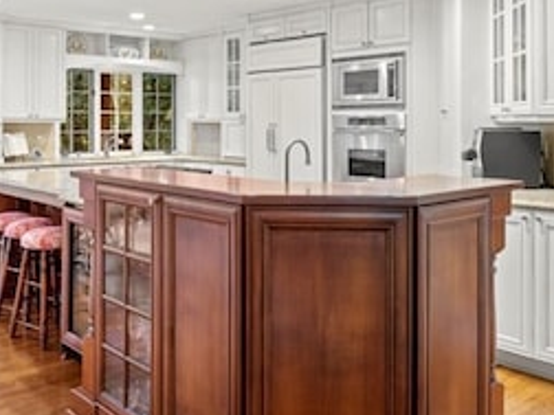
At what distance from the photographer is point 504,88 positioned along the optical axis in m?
4.08

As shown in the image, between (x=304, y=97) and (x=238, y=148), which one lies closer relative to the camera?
(x=304, y=97)

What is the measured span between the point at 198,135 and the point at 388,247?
6425 millimetres

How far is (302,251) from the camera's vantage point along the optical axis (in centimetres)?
215

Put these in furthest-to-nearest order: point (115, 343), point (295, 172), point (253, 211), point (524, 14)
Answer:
point (295, 172) → point (524, 14) → point (115, 343) → point (253, 211)

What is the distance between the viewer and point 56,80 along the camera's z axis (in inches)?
273

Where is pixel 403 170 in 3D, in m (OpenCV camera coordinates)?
(1.00, -0.32, 5.47)

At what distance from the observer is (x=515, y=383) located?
371 centimetres

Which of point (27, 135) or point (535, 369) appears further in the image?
point (27, 135)

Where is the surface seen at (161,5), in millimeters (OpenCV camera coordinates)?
(-1088, -1903, 6021)

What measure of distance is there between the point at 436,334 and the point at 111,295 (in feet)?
4.41

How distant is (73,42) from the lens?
23.6ft

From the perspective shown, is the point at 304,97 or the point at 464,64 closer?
the point at 464,64

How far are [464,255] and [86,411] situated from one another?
1780 mm

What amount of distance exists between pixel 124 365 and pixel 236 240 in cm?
99

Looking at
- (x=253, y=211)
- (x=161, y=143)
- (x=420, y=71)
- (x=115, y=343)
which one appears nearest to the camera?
(x=253, y=211)

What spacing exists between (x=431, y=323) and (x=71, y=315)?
2297 millimetres

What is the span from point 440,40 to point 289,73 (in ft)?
5.32

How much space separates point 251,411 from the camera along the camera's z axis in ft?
7.29

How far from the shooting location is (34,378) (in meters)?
3.53

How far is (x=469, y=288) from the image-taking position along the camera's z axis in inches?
94.1

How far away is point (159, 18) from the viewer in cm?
676

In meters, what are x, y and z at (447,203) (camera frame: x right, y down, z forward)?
(0.55, -0.02, 2.25)
